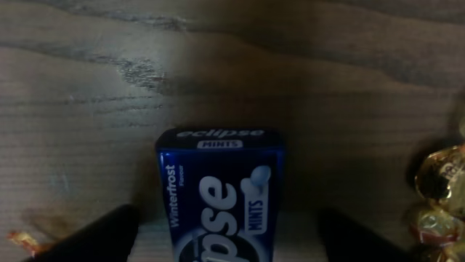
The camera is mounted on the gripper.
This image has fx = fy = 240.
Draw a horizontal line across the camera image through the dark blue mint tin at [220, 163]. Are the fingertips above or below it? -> The fingertips appear below the dark blue mint tin at [220, 163] in the camera image.
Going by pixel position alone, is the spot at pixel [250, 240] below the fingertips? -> Yes.
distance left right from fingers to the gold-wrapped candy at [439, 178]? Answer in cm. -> Maybe 7.8 centimetres right.
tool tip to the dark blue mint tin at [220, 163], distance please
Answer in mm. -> I'd put it at 30 millimetres.
